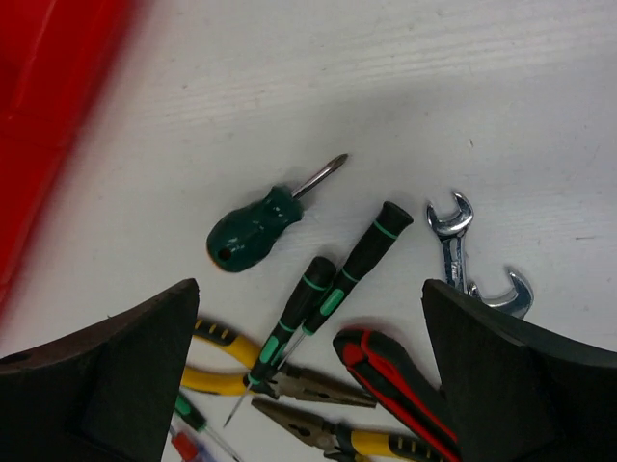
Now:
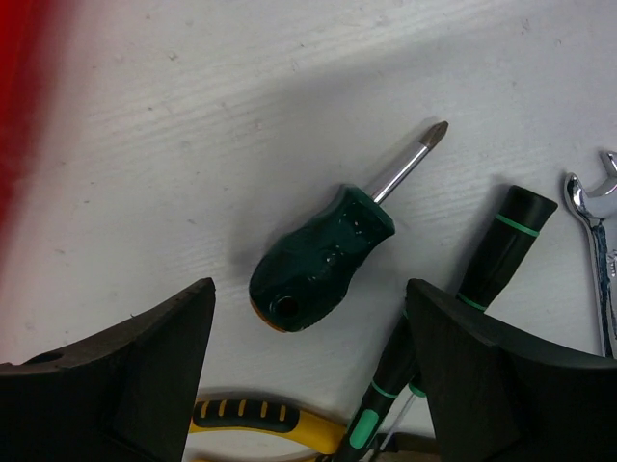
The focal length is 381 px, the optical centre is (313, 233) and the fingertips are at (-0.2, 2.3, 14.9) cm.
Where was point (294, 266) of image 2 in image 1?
[234, 230]
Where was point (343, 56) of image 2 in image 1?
[288, 102]
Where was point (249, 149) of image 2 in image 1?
[224, 150]
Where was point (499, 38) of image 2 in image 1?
[389, 105]
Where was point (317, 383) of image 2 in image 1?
[247, 315]
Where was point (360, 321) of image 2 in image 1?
[277, 276]
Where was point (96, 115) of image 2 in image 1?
[134, 114]
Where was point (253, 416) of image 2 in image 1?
[204, 330]
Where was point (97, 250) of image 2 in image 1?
[123, 200]
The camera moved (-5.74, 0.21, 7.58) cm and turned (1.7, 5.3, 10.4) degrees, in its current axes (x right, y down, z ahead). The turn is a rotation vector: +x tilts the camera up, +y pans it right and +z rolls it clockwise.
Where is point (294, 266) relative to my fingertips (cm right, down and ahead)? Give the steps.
In image 1: (234, 230)
Lens distortion: small
Corrected for the turn = (234, 230) rotated by (-1.7, -5.3, -10.4) degrees = (198, 259)
Disparity in x = 198 − 294 = -96 px
Pixels from centre = 198 − 313 = -115 px
Depth = (focal length × move right − pixels from centre × move ahead) ÷ disparity = (381 × (-5.74) − (-115) × 7.58) ÷ (-96) = (-2186.94 − (-871.7)) ÷ (-96) = -1315.24 ÷ (-96) = 13.7 cm
Right of the camera = (x − centre x) × depth ÷ focal length = (294 − 313) × 13.7 ÷ 381 = -0.7 cm
Down from the camera = (y − centre y) × depth ÷ focal length = (266 − 233) × 13.7 ÷ 381 = 1.2 cm
From the fingertips = (right, down, depth) − fingertips = (-0.7, 1.2, 13.7) − (-0.2, 2.3, 14.9) = (-0.5, -1.1, -1.2) cm
Between the fingers? maybe
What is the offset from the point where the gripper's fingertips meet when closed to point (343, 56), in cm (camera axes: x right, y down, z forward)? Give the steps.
In image 1: (288, 102)
Lens distortion: small
Corrected for the turn = (288, 102) rotated by (-1.7, -5.3, -10.4) degrees = (230, 123)
Disparity in x = 230 − 343 = -113 px
Pixels from centre = 230 − 313 = -83 px
Depth = (focal length × move right − pixels from centre × move ahead) ÷ disparity = (381 × (-5.74) − (-83) × 7.58) ÷ (-113) = (-2186.94 − (-629.14)) ÷ (-113) = -1557.8 ÷ (-113) = 13.8 cm
Right of the camera = (x − centre x) × depth ÷ focal length = (343 − 313) × 13.8 ÷ 381 = 1.1 cm
Down from the camera = (y − centre y) × depth ÷ focal length = (56 − 233) × 13.8 ÷ 381 = -6.4 cm
From the fingertips = (right, down, depth) − fingertips = (1.1, -6.4, 13.8) − (-0.2, 2.3, 14.9) = (1.3, -8.7, -1.1) cm
Between the fingers? no
